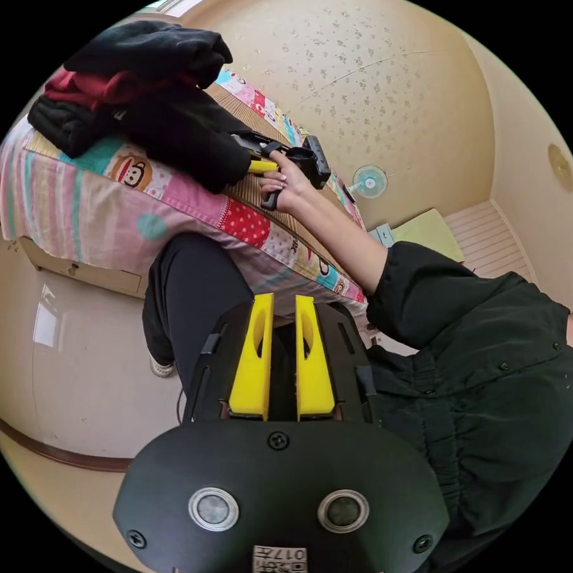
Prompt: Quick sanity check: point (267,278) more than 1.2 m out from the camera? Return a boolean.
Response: False

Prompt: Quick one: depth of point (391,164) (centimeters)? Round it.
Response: ~163 cm.

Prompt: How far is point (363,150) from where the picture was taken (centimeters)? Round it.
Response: ~152 cm.

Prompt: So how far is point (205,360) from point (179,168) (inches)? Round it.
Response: ~13 in.

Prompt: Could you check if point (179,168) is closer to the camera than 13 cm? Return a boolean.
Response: False

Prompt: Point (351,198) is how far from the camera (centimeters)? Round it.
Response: ~177 cm.

